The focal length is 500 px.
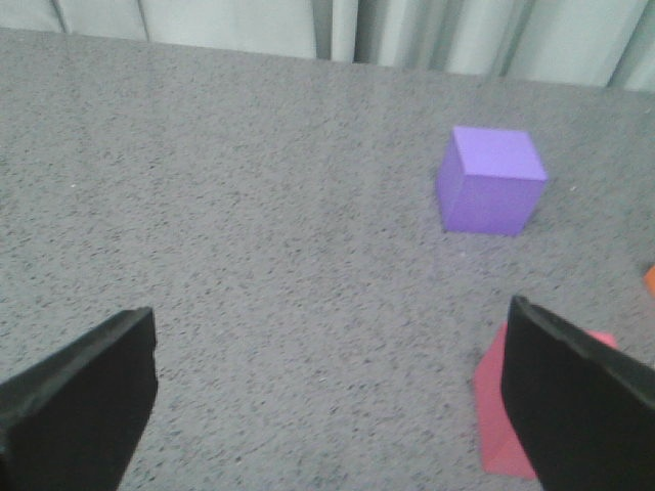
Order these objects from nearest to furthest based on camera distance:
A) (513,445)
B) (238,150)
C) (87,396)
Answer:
(87,396)
(513,445)
(238,150)

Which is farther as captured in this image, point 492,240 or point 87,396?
point 492,240

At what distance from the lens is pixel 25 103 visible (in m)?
0.48

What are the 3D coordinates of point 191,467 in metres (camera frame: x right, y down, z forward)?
(-0.071, 0.128, 0.264)

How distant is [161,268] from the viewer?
1.167ft

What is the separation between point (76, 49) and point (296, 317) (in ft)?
1.42

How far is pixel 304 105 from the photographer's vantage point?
52.3 cm

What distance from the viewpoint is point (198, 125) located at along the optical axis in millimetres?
483

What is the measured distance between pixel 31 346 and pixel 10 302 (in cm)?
4.0

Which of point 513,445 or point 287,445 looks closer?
point 513,445

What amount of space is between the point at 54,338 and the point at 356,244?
21.2 cm

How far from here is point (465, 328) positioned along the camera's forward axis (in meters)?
0.34

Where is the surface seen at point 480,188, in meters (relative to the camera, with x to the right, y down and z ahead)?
(0.113, -0.025, 0.372)

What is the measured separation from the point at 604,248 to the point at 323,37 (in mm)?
382

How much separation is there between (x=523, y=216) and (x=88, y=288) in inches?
12.65

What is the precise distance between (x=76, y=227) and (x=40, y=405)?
1.143 ft

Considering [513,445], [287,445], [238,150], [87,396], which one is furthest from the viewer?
[238,150]

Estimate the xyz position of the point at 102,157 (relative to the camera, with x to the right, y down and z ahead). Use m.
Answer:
(-0.196, -0.057, 0.438)

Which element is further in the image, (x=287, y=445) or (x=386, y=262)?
(x=386, y=262)

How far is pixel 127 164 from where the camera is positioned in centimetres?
43.4

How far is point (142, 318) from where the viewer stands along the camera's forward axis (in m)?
0.09

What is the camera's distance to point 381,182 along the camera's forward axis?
1.457 ft

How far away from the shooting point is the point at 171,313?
1.081 ft
